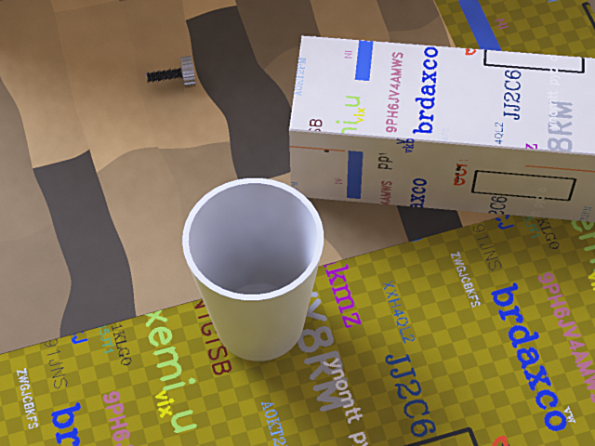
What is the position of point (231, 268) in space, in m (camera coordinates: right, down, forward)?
(-0.037, 0.026, 0.767)

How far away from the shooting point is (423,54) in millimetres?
786

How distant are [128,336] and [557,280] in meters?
0.25

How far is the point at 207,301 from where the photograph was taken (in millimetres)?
711

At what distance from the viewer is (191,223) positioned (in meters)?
0.70

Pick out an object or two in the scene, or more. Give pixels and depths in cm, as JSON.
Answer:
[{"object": "bolt", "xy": [177, 72], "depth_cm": 85.5}]

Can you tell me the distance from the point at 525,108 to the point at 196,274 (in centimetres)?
21.4

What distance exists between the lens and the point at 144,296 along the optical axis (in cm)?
78.8

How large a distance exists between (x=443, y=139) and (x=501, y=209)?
0.07 meters

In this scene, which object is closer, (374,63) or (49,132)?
(374,63)

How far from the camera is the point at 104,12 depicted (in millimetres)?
895

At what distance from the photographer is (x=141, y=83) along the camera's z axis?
865 millimetres

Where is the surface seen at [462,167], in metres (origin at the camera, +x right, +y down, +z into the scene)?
(0.093, -0.031, 0.774)

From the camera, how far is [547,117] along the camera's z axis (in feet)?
2.50

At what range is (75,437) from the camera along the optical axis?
2.445ft

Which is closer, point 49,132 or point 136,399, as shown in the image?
point 136,399

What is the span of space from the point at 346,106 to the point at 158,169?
0.435 feet
